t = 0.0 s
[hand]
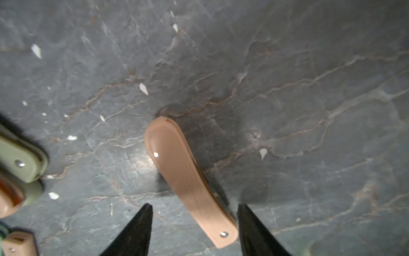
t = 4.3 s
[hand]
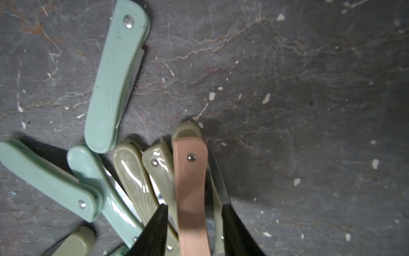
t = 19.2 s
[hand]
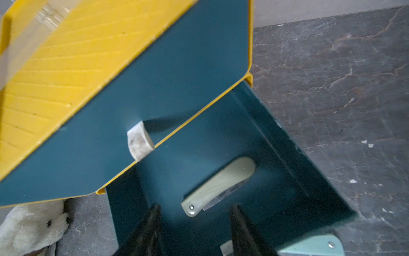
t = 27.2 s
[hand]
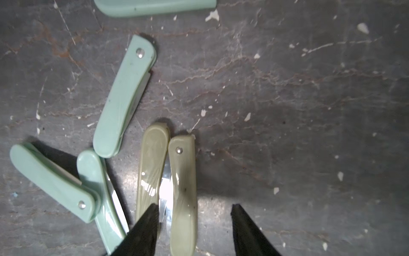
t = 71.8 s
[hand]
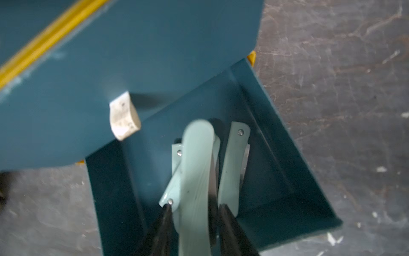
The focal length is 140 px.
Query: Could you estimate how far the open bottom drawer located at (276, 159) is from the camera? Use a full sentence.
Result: The z-distance from the camera to the open bottom drawer located at (276, 159) is 15.3 centimeters.
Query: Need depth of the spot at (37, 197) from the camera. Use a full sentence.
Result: The distance from the camera to the spot at (37, 197) is 24.3 centimeters.
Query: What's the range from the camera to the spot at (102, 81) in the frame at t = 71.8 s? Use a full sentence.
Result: As far as I can tell, the spot at (102, 81) in the frame at t = 71.8 s is 7.0 centimeters from the camera.
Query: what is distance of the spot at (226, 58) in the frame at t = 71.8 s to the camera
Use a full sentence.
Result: As far as I can tell, the spot at (226, 58) in the frame at t = 71.8 s is 9.8 centimeters from the camera.
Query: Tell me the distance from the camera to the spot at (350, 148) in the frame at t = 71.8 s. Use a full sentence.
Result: The distance from the camera to the spot at (350, 148) in the frame at t = 71.8 s is 14.3 centimeters.
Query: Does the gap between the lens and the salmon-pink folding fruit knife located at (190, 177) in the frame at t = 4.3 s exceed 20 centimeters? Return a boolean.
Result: false
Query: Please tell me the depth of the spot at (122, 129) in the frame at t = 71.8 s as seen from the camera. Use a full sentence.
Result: The depth at the spot at (122, 129) in the frame at t = 71.8 s is 7.4 centimeters.
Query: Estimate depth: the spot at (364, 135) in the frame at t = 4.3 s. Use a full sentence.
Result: In camera coordinates, the spot at (364, 135) in the frame at t = 4.3 s has a depth of 9.4 centimeters.
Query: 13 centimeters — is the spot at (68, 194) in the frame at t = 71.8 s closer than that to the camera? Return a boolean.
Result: false
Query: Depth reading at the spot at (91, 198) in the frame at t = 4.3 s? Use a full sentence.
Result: The camera is separated from the spot at (91, 198) in the frame at t = 4.3 s by 10.5 centimeters.
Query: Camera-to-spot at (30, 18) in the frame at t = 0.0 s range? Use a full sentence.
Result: From the lens, the spot at (30, 18) in the frame at t = 0.0 s is about 7.2 centimeters away.
